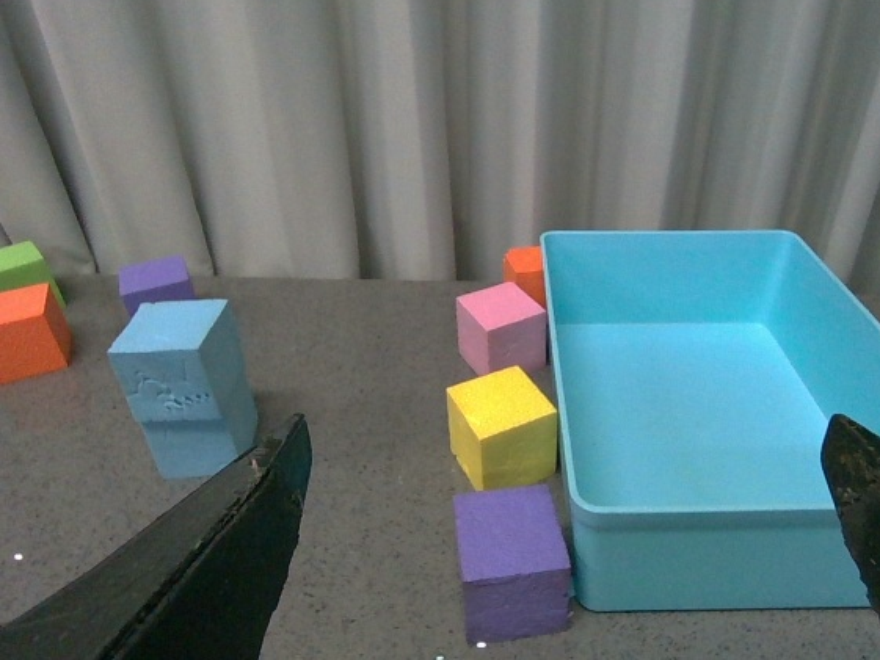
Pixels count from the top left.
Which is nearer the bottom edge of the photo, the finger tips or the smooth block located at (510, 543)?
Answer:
The smooth block located at (510, 543) is nearer the bottom of the photo than the finger tips.
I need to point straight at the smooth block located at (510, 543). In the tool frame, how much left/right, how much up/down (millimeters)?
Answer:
Move the gripper 4 millimeters left and 224 millimeters down.
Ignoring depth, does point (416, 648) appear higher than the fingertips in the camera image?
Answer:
No.
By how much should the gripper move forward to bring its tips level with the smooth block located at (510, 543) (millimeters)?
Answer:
Roughly 153 millimeters ahead of the tips.
